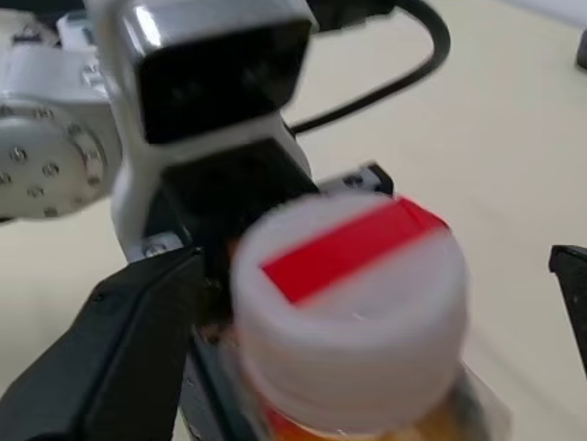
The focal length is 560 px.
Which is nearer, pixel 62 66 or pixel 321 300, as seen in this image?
pixel 321 300

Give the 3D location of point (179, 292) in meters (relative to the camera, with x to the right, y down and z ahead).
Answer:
(-0.018, 0.011, 0.087)

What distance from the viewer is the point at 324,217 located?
4.19 inches

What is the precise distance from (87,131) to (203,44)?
112 mm

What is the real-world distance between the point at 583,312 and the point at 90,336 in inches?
3.01

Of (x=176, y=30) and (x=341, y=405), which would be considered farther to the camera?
(x=176, y=30)

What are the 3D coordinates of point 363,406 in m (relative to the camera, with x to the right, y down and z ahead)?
(0.012, 0.031, 0.093)

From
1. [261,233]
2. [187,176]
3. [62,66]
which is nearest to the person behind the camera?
[261,233]

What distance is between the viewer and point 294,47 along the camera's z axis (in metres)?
0.131

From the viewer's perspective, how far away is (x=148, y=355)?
74mm

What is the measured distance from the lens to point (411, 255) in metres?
0.099

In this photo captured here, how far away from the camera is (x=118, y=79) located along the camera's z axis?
0.436 ft

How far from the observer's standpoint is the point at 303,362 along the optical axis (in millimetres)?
90

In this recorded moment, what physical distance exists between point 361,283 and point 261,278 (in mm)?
17

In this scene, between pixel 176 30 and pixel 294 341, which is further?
pixel 176 30

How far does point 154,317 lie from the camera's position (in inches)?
3.04

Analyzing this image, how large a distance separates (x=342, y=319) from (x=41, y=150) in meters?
0.162

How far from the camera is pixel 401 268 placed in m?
0.097

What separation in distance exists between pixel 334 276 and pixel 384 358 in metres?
0.016

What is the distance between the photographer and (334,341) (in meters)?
0.088

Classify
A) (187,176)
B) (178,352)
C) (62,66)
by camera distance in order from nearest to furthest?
(178,352)
(187,176)
(62,66)

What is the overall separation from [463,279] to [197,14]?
0.249ft

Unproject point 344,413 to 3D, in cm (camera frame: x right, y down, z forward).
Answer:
(0.9, 3.3, 9.4)
